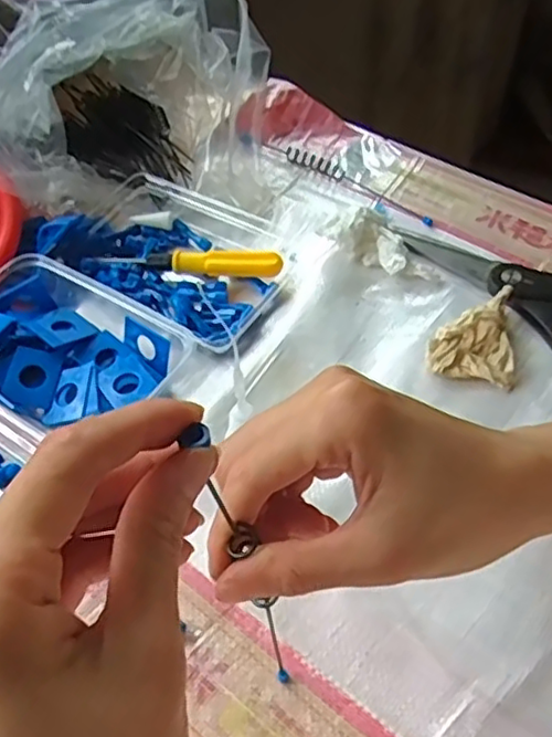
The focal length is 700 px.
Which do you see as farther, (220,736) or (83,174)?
(83,174)

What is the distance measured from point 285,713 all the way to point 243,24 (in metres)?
0.523

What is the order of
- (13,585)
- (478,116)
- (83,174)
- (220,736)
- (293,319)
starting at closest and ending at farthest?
(13,585) → (220,736) → (293,319) → (83,174) → (478,116)

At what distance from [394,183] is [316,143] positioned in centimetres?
9.6

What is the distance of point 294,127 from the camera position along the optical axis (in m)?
0.660

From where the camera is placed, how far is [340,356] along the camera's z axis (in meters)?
0.485

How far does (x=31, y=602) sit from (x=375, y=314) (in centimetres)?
39.2

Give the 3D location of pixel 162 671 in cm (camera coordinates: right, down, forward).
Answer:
(-2.7, 7.1, 16.4)

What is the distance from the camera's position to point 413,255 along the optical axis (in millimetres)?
531

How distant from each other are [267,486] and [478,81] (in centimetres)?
167.1

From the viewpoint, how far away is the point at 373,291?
1.731ft

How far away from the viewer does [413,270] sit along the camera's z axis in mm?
524

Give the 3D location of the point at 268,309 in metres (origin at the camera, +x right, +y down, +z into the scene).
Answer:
(-0.005, -0.043, 0.513)

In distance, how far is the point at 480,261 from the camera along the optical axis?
53.3cm

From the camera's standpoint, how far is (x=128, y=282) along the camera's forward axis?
1.707 ft

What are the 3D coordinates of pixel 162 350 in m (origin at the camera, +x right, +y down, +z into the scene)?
(-0.078, -0.012, 0.479)

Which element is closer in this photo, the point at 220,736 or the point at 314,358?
the point at 220,736

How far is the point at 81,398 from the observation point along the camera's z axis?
463 millimetres

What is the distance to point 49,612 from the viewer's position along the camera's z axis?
0.151 metres

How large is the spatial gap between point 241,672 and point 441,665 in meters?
0.101

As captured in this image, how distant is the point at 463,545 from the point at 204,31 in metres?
0.511

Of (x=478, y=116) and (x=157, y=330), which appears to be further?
(x=478, y=116)

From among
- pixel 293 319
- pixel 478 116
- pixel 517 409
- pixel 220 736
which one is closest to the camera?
pixel 220 736
